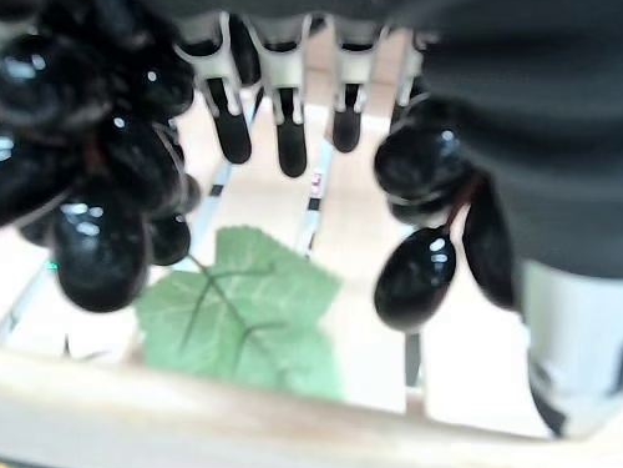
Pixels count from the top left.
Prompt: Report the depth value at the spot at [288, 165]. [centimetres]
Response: 18.2

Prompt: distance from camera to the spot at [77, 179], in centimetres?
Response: 9.0

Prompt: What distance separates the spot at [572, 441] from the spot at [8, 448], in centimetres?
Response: 14.4

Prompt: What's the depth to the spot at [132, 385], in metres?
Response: 0.098

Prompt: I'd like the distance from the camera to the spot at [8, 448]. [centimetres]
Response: 10.4

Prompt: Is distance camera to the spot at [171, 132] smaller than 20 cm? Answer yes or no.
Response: yes

